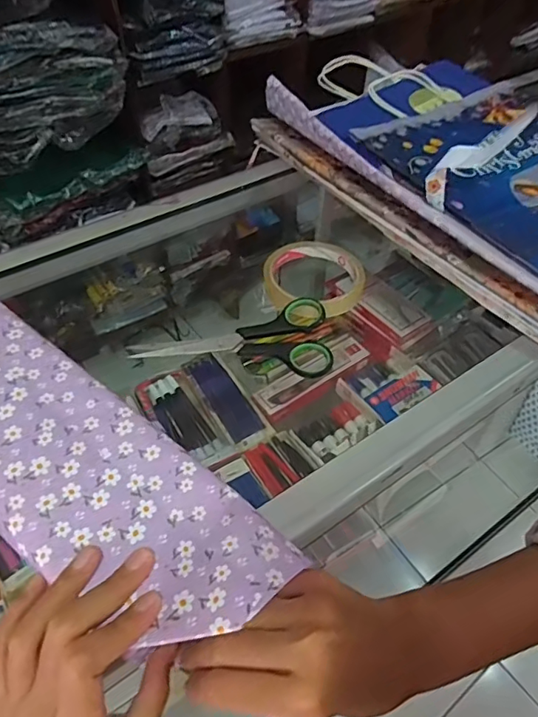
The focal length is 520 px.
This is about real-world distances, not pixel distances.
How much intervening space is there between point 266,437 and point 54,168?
841 mm

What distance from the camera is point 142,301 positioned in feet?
5.049

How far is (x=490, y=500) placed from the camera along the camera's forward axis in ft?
4.974

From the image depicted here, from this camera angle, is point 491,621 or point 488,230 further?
point 488,230

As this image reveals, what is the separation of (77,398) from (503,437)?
1.517 meters

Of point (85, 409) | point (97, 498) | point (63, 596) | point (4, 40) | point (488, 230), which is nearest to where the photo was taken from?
point (63, 596)

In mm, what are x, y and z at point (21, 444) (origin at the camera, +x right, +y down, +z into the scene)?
(-137, 48, 286)

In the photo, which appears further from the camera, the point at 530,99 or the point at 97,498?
the point at 530,99

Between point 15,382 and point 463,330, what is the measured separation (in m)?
0.578

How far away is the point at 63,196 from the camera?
1165mm

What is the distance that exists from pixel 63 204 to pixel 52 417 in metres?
1.018

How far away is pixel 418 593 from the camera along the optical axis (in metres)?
0.293

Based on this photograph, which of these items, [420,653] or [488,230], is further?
[488,230]

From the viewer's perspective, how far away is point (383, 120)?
65.8 cm

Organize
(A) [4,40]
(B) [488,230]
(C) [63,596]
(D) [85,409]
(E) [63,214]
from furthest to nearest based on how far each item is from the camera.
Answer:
(E) [63,214] → (A) [4,40] → (B) [488,230] → (D) [85,409] → (C) [63,596]

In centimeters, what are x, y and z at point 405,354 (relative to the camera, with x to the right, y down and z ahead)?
(17.6, -0.5, 66.7)

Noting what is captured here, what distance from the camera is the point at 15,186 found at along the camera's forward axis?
1090mm

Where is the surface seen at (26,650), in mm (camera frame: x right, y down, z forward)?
(-104, 125, 221)

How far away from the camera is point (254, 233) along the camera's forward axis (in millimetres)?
1624

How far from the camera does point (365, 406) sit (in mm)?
621

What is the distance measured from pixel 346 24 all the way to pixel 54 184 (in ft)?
2.830

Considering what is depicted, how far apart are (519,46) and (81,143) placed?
1659 millimetres

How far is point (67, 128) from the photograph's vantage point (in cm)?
105.9
